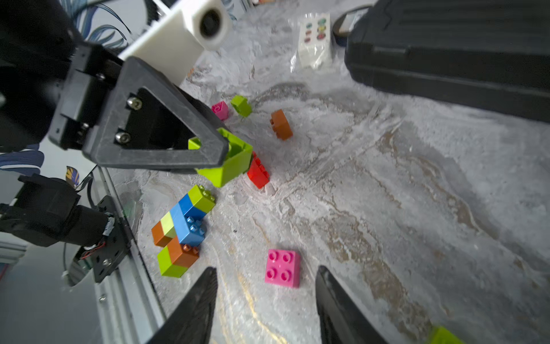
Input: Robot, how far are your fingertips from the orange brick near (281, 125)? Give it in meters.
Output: 0.225 metres
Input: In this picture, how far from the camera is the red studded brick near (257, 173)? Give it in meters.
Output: 0.266 metres
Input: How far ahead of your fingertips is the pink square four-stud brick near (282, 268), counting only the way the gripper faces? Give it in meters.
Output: 0.074 metres
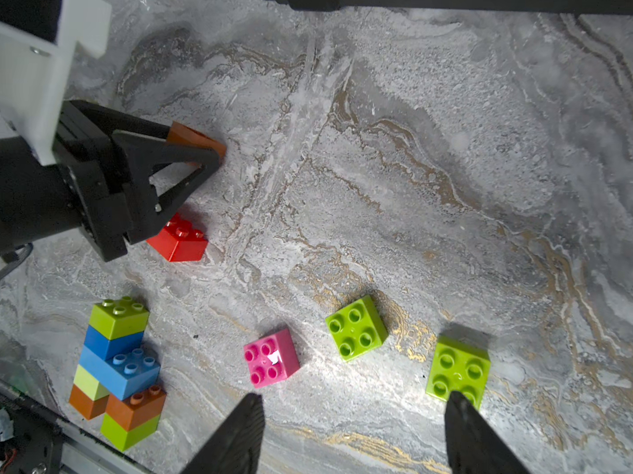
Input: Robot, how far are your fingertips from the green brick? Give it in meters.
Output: 0.107 metres
